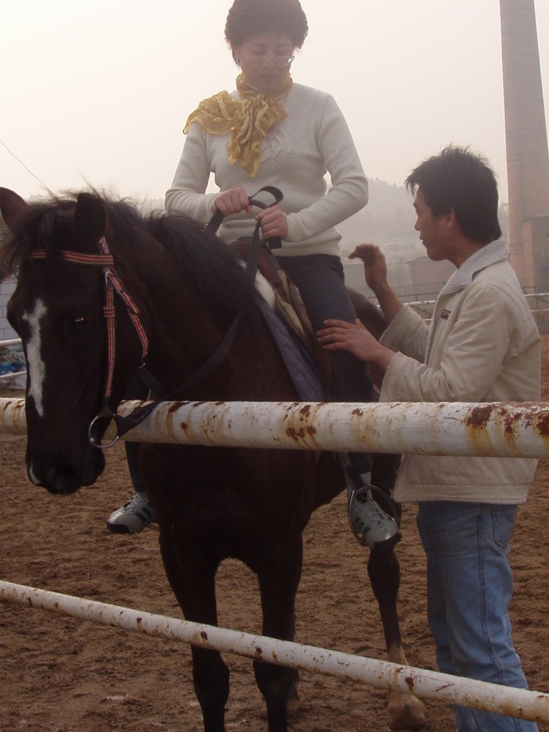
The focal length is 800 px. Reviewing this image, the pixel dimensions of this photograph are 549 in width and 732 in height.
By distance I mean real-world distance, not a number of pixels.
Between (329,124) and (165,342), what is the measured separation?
1.28 metres

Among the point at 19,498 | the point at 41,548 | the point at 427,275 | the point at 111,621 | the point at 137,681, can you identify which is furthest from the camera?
the point at 427,275

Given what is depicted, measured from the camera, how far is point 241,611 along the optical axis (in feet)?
14.0

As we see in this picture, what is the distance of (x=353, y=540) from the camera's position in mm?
5434

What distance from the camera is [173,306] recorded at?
7.98 ft

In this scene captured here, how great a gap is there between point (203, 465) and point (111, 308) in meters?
0.67

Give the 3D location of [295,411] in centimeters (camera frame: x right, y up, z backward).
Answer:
(4, -9, -160)

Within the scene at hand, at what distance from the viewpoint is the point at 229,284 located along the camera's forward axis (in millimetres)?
2594

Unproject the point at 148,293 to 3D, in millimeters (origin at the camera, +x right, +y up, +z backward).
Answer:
(-371, 212, -2338)

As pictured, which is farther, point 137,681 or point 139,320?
point 137,681

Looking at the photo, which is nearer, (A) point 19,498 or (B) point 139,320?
(B) point 139,320

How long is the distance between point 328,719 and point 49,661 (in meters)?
1.40

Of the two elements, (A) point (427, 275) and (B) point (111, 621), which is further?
(A) point (427, 275)

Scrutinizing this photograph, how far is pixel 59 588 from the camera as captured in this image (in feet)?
15.5

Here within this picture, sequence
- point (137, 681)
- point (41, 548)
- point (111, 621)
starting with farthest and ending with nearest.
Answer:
1. point (41, 548)
2. point (137, 681)
3. point (111, 621)

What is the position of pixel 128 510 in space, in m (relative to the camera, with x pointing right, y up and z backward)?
(-0.58, -0.57, -3.15)

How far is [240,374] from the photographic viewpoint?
2598 millimetres

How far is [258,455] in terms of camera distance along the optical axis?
2537mm

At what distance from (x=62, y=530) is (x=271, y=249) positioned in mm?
3669

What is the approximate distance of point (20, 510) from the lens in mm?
6594

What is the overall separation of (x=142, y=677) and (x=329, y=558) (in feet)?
5.84

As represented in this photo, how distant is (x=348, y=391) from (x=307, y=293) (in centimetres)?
42

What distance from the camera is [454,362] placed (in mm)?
2039
